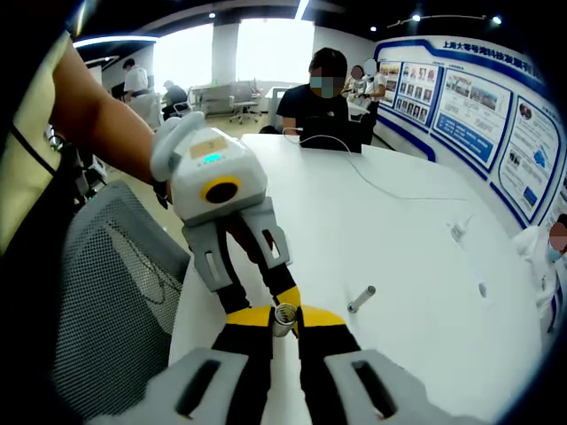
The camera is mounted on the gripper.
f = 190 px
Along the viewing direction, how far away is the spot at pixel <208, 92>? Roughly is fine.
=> Approx. 329 cm.
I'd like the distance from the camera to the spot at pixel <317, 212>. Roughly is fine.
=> Approx. 36 cm.
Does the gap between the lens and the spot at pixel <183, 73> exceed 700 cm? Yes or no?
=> No.
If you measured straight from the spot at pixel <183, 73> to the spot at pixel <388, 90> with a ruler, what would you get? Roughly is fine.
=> Approx. 460 cm.
